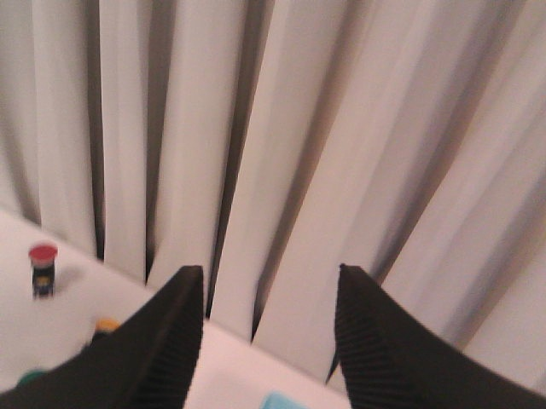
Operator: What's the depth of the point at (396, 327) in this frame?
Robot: Approximately 82 mm
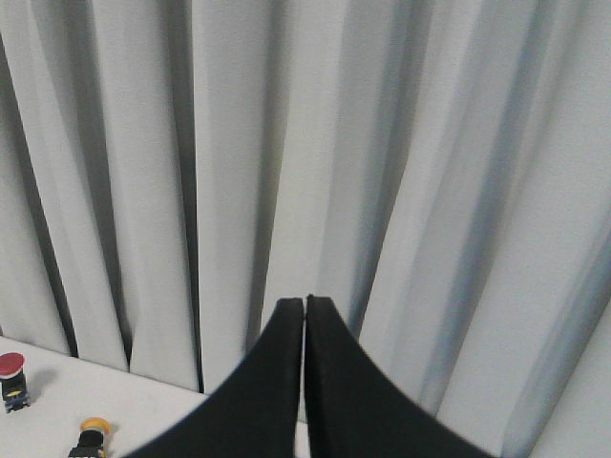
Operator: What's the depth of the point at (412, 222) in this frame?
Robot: Approximately 466 mm
